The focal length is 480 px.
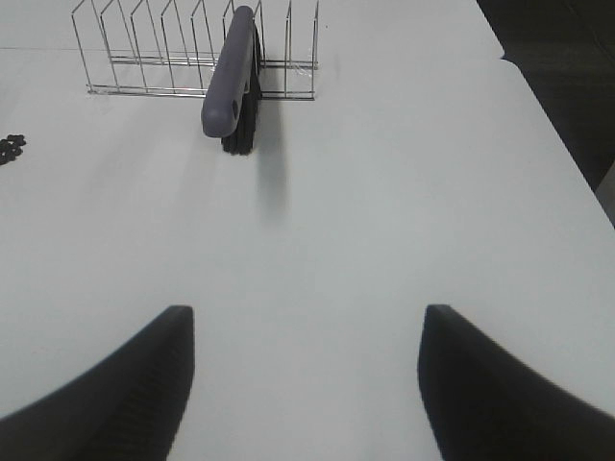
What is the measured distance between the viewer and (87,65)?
67.4 cm

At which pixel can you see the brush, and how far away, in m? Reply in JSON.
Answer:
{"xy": [232, 72], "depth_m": 0.441}

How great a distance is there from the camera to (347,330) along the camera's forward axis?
15.68 inches

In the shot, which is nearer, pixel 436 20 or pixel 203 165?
pixel 203 165

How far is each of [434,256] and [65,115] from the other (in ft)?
1.533

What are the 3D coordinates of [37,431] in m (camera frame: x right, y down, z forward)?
(-0.037, 0.030, 0.066)

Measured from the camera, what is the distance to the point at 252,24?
22.71 inches

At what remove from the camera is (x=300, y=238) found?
467 millimetres

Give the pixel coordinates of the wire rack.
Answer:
(145, 58)

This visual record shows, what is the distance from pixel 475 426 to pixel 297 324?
319 millimetres

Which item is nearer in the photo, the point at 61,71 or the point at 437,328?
the point at 437,328

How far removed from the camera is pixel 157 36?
2.410ft

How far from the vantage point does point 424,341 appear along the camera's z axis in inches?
4.64

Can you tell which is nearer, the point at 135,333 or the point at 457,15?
the point at 135,333

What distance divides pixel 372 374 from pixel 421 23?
2.021 feet

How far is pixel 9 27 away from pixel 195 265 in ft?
1.892

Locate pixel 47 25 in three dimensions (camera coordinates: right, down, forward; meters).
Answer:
(-0.404, -0.294, 0.755)

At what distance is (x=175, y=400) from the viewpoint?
0.340 ft

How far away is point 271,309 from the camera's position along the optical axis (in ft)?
1.347
